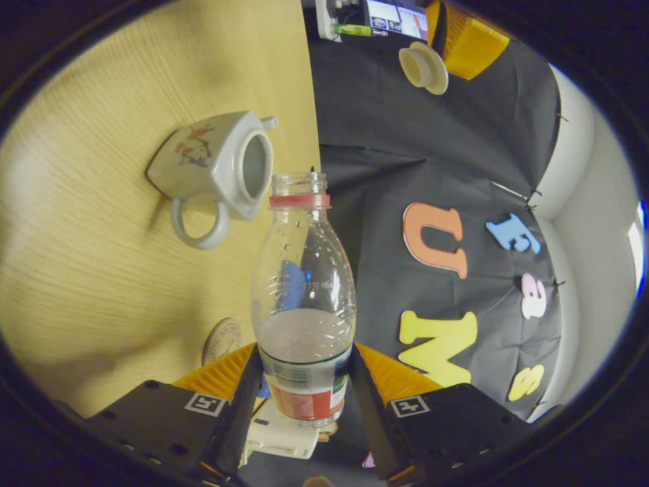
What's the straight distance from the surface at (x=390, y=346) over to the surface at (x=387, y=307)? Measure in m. 0.13m.
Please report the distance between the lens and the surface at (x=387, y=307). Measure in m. 0.63m.
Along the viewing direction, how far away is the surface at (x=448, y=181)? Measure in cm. 73cm.
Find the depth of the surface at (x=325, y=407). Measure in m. 0.11m.
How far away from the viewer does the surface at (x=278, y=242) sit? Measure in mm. 104mm.
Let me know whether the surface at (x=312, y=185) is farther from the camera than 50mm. Yes.
